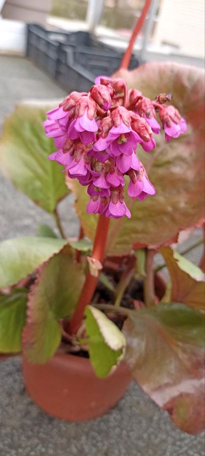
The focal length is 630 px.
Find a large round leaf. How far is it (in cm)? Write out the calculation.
Position in the image: (51, 305)
Endpoints: (32, 362), (69, 246)
Size in the image = √((69 - 32)² + (362 - 246)²) = 122 px
Physical size ≈ 13.1 cm
Depth = focal length × physical size / size in the image = 630 × 13.1 / 122 = 67.6 cm
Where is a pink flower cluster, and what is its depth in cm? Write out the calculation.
Position in the image: (110, 140)
Endpoints: (94, 213), (121, 79)
Size in the image = √((121 - 94)² + (213 - 79)²) = 137 px
Physical size ≈ 11.3 cm
Depth = focal length × physical size / size in the image = 630 × 11.3 / 137 = 52.0 cm
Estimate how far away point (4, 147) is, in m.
0.789
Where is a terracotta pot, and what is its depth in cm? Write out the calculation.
Position in the image: (74, 387)
Endpoints: (24, 380), (123, 393)
Size in the image = √((123 - 24)² + (393 - 380)²) = 100 px
Physical size ≈ 12.3 cm
Depth = focal length × physical size / size in the image = 630 × 12.3 / 100 = 77.5 cm
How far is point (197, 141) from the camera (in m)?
0.715
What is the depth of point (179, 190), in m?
0.719
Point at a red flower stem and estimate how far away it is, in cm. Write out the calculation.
Position in the image: (90, 278)
Endpoints: (74, 333), (106, 218)
Size in the image = √((106 - 74)² + (333 - 218)²) = 119 px
Physical size ≈ 12.8 cm
Depth = focal length × physical size / size in the image = 630 × 12.8 / 119 = 67.8 cm
